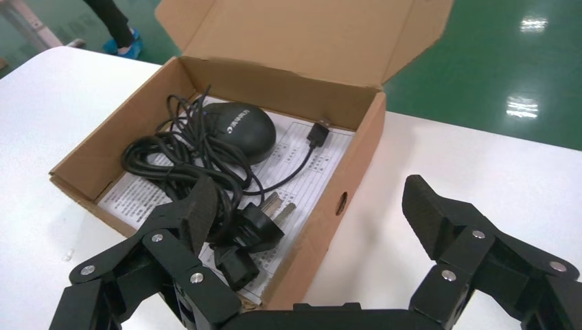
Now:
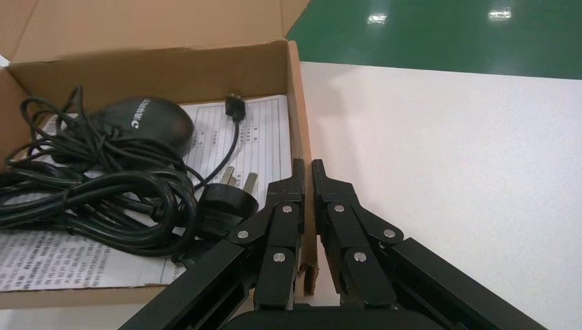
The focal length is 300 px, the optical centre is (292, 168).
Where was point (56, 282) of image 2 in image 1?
hidden
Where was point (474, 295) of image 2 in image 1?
on the gripper
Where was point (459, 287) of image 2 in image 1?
on the gripper
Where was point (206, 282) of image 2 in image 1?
on the gripper
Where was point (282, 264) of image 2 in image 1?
on the gripper
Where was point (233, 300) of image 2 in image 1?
on the gripper
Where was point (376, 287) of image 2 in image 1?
on the gripper
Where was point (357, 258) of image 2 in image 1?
on the gripper
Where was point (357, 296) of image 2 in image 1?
on the gripper
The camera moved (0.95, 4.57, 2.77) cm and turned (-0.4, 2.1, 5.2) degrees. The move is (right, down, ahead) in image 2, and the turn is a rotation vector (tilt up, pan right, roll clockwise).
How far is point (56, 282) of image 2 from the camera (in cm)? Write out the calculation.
In image 1: hidden, so can't triangulate
Depth ≈ 18.3 cm
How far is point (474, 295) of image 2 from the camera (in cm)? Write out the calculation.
In image 1: it moves with the camera, so can't triangulate
Depth ≈ 7.4 cm
